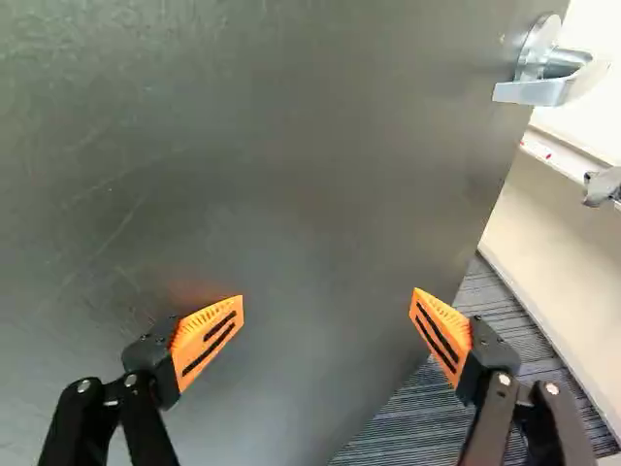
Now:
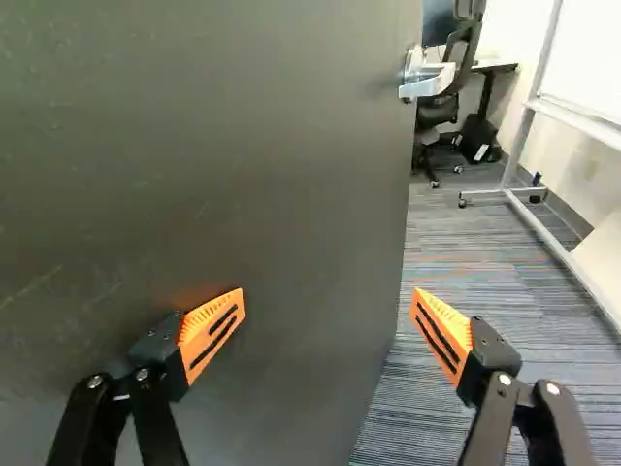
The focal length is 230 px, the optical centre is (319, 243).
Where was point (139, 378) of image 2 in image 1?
on the gripper
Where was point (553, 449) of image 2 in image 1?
on the gripper
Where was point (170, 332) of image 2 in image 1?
on the gripper
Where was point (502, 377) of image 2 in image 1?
on the gripper
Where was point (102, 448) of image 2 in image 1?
on the gripper
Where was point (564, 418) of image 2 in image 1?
on the gripper
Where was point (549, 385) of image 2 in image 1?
on the gripper
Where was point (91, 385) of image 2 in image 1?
on the gripper
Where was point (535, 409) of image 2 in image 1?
on the gripper
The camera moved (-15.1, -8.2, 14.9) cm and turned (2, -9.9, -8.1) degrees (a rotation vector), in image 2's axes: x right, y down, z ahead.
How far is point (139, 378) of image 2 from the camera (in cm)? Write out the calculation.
Same point in image 1: it moves with the camera, so can't triangulate
Depth ≈ 10.0 cm
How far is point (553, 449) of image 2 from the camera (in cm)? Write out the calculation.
Same point in image 1: it moves with the camera, so can't triangulate
Depth ≈ 7.7 cm
